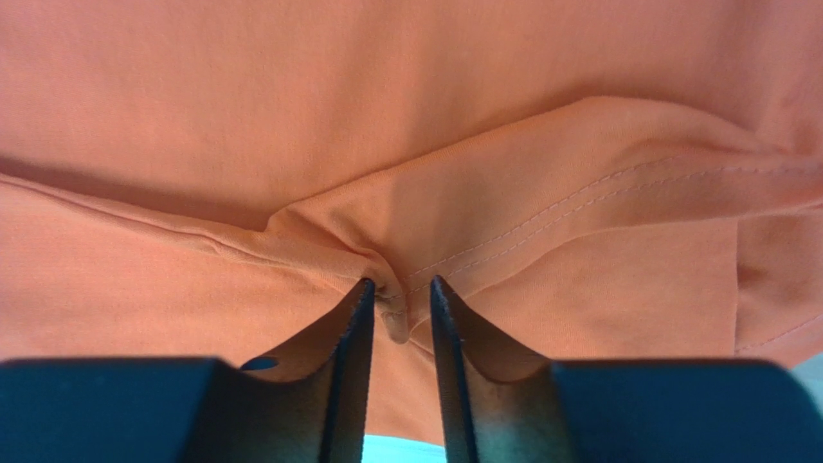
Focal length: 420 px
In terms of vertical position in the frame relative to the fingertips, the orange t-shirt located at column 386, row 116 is further up.
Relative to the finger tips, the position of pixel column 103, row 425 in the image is lower.
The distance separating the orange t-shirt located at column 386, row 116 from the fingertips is 5.6 cm.
